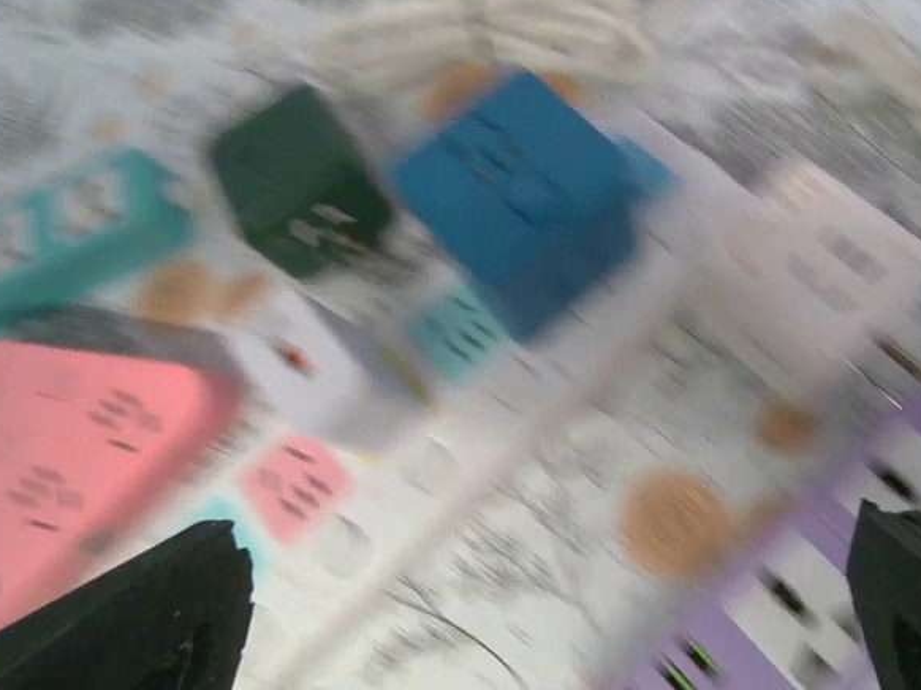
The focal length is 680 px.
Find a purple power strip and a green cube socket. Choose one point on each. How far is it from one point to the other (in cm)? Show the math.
Purple power strip: pixel (768, 633), depth ≈ 20.3 cm
Green cube socket: pixel (307, 200), depth ≈ 26.9 cm
Gap in the image plane ≈ 21.5 cm
Depth gap = 26.9 - 20.3 = 6.6 cm
Straight-line distance = √(gap in the image plane² + depth gap²) = √(21.5² + 6.6²) = 22.5 cm
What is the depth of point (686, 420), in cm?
26.1
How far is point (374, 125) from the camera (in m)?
0.343
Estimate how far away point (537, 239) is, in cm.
19.9
